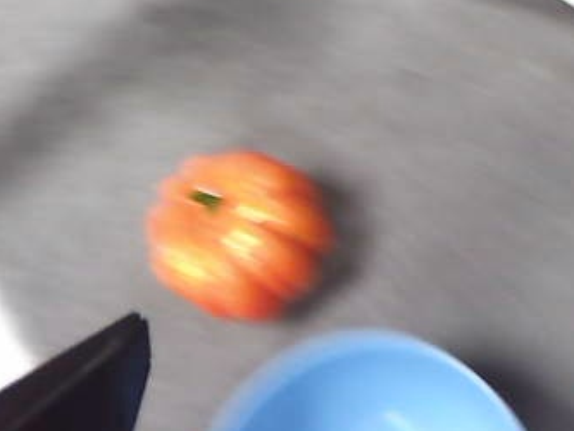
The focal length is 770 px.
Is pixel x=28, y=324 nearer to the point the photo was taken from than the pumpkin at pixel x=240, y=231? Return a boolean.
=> false
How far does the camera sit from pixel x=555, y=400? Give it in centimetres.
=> 33.0 centimetres
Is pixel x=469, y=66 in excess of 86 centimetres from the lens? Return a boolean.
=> false
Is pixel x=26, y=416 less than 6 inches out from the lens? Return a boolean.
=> true
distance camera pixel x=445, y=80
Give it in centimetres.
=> 42.3 centimetres
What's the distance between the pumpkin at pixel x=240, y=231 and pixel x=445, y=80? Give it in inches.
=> 5.8 inches
